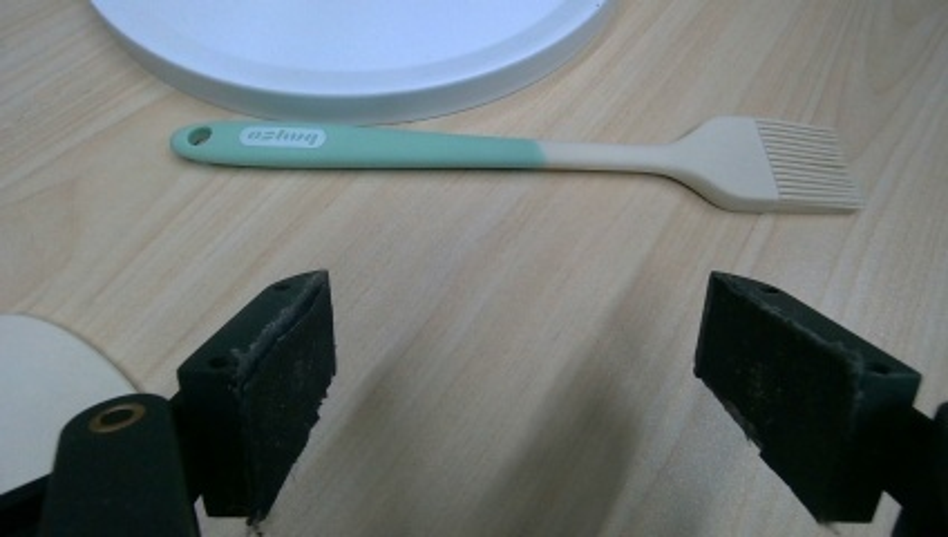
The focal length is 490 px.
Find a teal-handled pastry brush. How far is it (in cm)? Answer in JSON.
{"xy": [515, 153], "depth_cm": 14.3}
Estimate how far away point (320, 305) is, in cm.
8.7
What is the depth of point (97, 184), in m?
0.140
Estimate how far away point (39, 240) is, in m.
0.132
